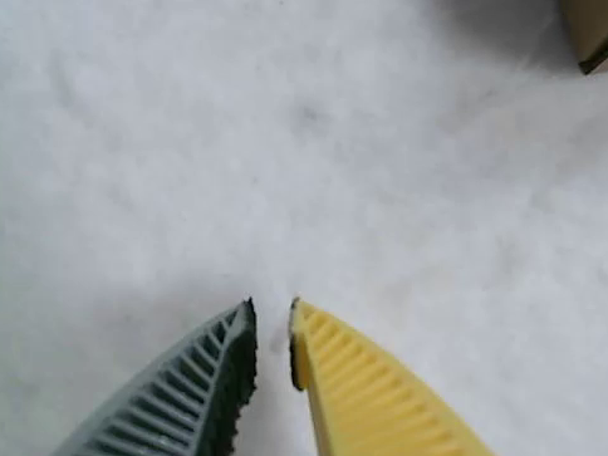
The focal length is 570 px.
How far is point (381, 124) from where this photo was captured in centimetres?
15.9

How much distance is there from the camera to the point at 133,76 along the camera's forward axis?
16.4cm

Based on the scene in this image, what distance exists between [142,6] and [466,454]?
14.7 centimetres

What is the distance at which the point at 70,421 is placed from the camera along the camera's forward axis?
151mm

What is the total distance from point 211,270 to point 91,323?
0.035 meters

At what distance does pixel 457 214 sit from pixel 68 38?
124mm

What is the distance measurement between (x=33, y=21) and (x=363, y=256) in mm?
121

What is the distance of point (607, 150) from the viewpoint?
6.08 inches

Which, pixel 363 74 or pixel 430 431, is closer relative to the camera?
pixel 430 431

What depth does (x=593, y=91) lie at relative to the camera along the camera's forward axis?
0.158 metres

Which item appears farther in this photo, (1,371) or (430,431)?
(1,371)

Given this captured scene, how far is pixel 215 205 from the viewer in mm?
158

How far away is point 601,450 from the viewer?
0.144m

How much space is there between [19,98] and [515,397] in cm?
16.0

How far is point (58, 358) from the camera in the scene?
15.2 cm

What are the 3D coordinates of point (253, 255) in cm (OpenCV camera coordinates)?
(-1.4, 0.8, 15.5)

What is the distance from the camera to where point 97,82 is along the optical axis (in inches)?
6.44

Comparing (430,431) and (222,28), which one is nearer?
(430,431)

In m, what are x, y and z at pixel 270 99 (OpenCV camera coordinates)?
(-0.010, -0.037, 0.162)

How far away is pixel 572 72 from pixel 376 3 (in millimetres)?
58

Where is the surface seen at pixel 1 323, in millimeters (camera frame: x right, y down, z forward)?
(-82, 26, 154)
